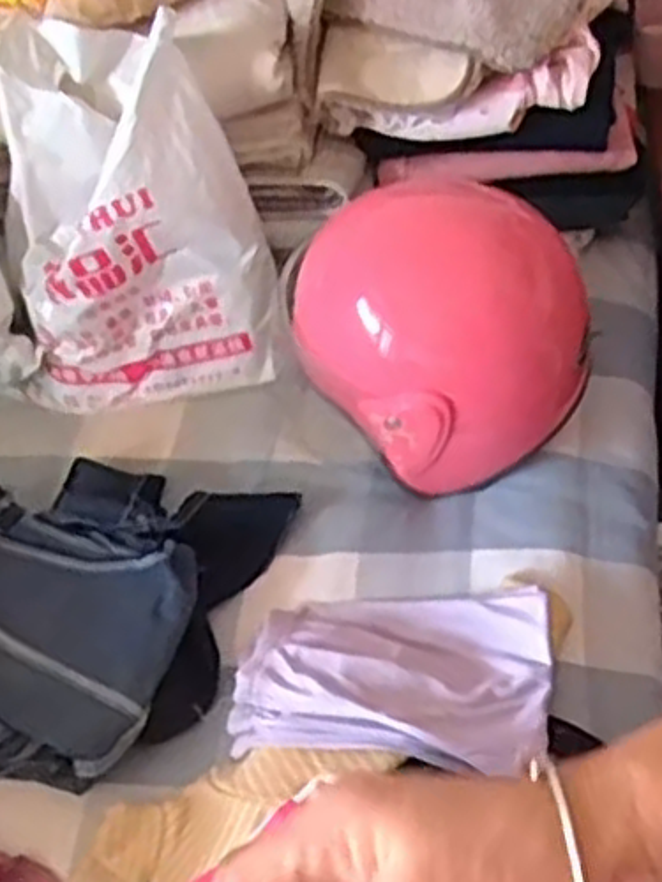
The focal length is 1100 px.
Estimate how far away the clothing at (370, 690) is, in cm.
85.6
